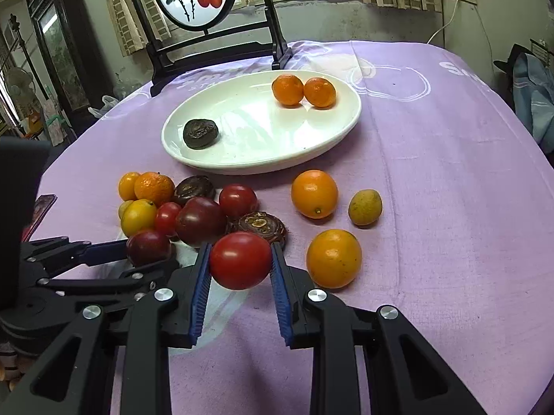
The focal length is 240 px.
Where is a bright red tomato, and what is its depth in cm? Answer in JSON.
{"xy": [240, 258], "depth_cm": 10.7}
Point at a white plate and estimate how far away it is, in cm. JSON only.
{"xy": [262, 135], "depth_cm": 28.6}
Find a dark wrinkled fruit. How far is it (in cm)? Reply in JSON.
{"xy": [199, 133], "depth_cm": 28.3}
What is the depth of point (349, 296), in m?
0.134
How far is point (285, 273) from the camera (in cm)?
9.4
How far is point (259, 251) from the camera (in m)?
0.110
